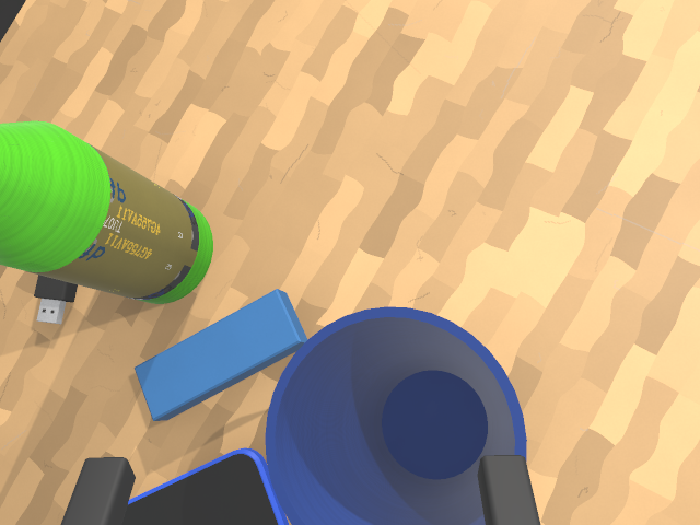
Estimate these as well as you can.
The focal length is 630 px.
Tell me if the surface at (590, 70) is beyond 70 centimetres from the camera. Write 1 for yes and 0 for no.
0
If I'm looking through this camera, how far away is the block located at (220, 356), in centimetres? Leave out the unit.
28.6
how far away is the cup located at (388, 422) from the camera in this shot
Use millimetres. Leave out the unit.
271
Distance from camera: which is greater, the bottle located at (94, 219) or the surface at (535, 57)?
surface at (535, 57)
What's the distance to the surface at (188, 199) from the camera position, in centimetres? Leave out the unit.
32.4
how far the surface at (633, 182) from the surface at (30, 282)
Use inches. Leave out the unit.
12.0
